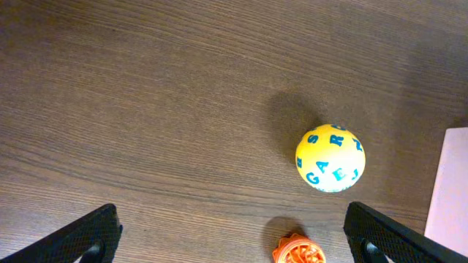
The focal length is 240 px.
Question: What do the fingertips have to move, sideways, up/down and forward/back, to reach the small orange ridged toy?
a. left 65 millimeters, down 143 millimeters and forward 92 millimeters b. left 65 millimeters, up 143 millimeters and forward 92 millimeters c. right 65 millimeters, up 143 millimeters and forward 92 millimeters d. right 65 millimeters, down 143 millimeters and forward 92 millimeters
Answer: d

Question: What lateral correction lines the TCP up with the yellow ball?
a. left 86 millimeters b. right 86 millimeters
Answer: b

Question: Along the approach direction, how far is the yellow ball past the fingertips?
a. 110 millimeters b. 180 millimeters
Answer: a

